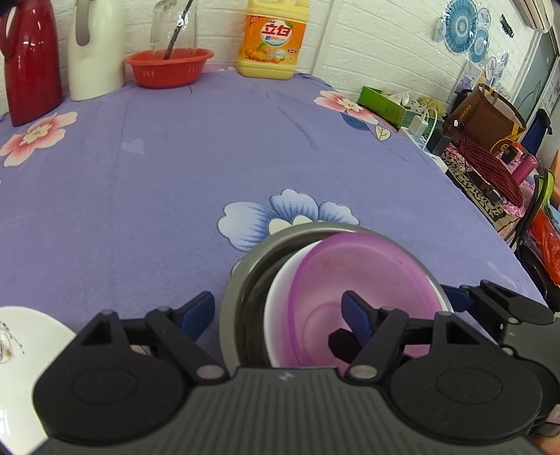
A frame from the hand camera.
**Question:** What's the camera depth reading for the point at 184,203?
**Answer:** 21.8 cm

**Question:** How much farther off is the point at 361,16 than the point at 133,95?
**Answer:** 21.6 cm

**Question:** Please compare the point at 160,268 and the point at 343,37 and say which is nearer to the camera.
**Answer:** the point at 160,268

